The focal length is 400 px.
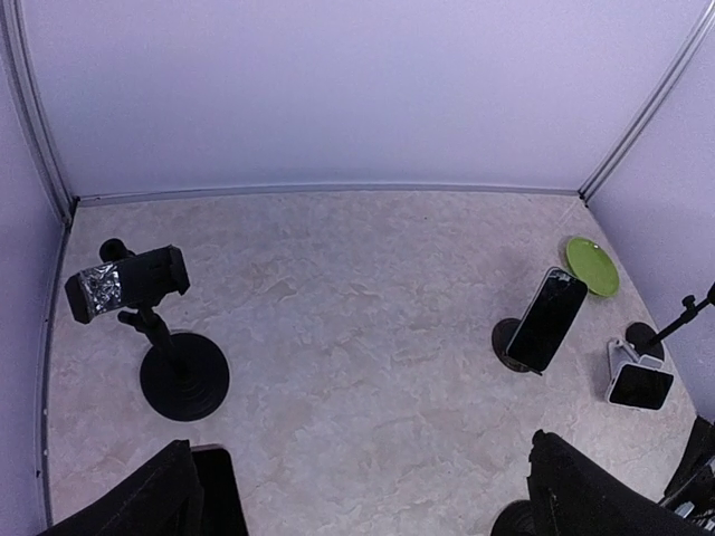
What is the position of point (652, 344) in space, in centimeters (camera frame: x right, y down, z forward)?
(58.8, 15.2, 62.6)

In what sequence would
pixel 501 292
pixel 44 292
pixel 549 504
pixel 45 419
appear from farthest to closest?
pixel 501 292 > pixel 44 292 > pixel 45 419 > pixel 549 504

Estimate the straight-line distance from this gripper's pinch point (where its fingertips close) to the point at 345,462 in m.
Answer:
0.379

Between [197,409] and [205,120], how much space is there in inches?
16.04

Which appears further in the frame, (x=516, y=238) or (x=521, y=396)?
(x=516, y=238)

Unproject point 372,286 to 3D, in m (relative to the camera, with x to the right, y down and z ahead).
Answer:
(0.021, 0.027, 0.587)

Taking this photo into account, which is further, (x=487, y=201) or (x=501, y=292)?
(x=487, y=201)

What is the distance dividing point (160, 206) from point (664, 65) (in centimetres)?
106.5

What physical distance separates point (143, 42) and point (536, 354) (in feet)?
2.260

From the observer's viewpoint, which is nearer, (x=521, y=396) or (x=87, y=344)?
(x=87, y=344)

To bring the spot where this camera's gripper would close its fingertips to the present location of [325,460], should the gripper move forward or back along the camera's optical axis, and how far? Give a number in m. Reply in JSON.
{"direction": "forward", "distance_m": 0.330}

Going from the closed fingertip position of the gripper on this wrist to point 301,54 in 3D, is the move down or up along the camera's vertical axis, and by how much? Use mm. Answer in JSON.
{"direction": "up", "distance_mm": 349}

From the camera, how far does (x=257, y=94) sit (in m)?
0.526

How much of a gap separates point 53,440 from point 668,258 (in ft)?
3.901

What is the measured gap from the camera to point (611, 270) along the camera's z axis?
743 millimetres

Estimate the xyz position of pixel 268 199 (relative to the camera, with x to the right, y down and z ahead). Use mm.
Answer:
(-150, -115, 641)

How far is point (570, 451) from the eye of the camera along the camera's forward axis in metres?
0.077

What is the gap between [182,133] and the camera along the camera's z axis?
0.540m

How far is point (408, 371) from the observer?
519mm

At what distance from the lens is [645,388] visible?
525mm

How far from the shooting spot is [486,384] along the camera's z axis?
533mm

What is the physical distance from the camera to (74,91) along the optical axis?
0.413 meters

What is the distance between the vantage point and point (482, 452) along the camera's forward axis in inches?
18.50

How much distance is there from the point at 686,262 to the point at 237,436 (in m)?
0.953

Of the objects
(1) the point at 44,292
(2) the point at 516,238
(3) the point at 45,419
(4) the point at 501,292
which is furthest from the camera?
(2) the point at 516,238

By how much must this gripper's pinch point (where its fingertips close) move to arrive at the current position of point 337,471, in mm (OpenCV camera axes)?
(-26, 187, 326)

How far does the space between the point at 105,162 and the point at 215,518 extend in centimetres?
54.1
